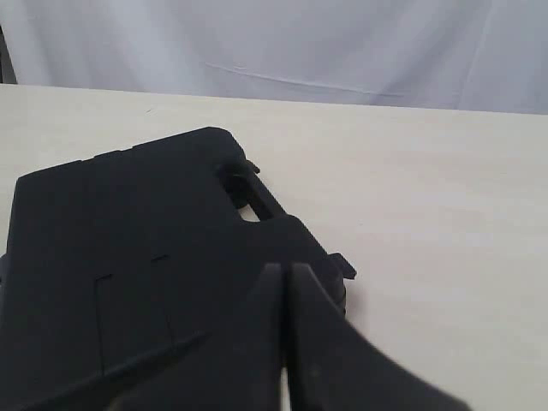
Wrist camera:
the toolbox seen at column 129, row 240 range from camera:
32 centimetres
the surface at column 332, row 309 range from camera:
9 centimetres
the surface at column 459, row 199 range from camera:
44 centimetres
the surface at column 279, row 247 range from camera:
30 centimetres
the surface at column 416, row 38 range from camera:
94 centimetres
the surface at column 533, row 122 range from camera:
59 centimetres
